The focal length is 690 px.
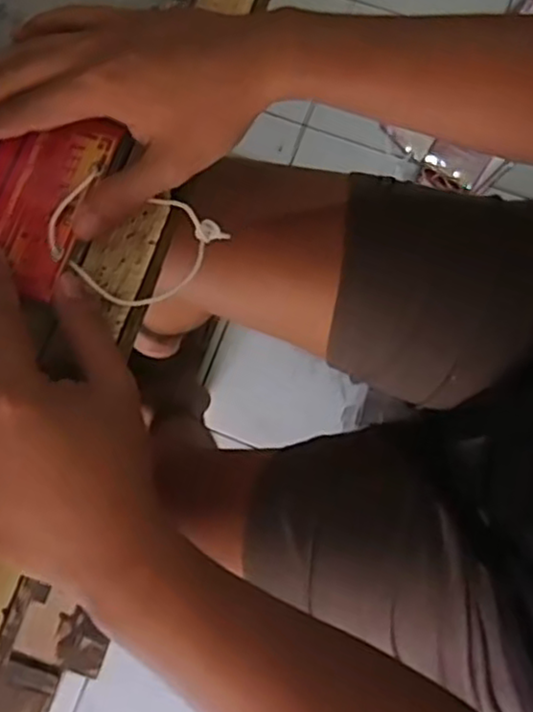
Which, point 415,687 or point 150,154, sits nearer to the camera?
point 150,154

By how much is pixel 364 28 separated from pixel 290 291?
0.655ft

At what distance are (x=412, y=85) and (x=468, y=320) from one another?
7.60 inches

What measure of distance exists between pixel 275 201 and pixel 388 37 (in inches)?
6.26

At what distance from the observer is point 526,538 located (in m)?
0.478

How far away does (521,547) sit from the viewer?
1.581ft

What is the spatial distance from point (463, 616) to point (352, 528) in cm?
9.9

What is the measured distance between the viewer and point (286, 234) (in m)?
0.491

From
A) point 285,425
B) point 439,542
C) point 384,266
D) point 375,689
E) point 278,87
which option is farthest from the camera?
point 285,425

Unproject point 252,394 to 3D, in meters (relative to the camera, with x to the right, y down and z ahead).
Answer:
(-0.024, 0.061, 1.266)

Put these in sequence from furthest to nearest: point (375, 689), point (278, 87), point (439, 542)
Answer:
point (439, 542) → point (375, 689) → point (278, 87)

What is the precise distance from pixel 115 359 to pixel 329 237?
0.206 m

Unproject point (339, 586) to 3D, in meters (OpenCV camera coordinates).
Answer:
(0.058, 0.174, 0.576)

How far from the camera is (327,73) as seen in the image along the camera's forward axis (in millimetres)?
346

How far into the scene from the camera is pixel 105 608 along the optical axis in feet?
1.099

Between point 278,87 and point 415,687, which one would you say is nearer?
point 278,87

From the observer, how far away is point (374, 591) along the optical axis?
0.570 metres

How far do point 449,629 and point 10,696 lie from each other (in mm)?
945

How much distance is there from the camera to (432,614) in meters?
0.556

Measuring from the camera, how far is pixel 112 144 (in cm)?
36.8

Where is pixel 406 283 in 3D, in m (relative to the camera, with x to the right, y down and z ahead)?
(0.102, -0.054, 0.493)

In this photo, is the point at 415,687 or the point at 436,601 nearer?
the point at 415,687

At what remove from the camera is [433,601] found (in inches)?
21.86
